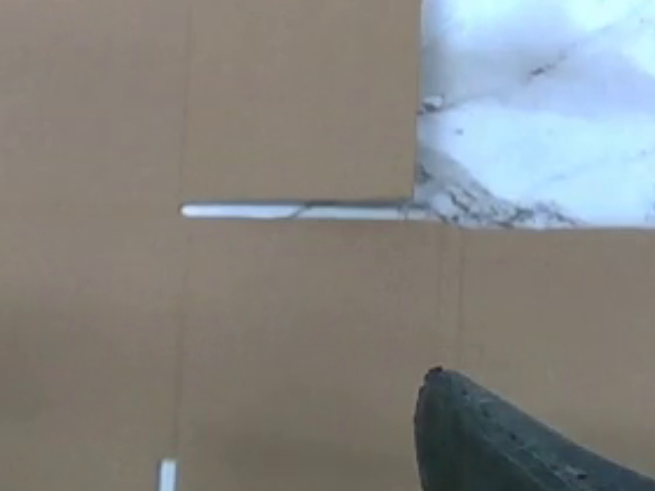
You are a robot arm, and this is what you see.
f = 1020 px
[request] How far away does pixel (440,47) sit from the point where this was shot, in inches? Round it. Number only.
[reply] 10
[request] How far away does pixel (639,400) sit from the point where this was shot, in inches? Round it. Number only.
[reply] 9
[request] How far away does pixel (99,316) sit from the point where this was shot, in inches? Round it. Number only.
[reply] 10
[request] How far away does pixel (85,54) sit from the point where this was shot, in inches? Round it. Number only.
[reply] 10
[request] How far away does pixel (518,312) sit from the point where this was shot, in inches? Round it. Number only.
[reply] 9
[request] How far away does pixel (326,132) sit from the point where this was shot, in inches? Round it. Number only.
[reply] 10
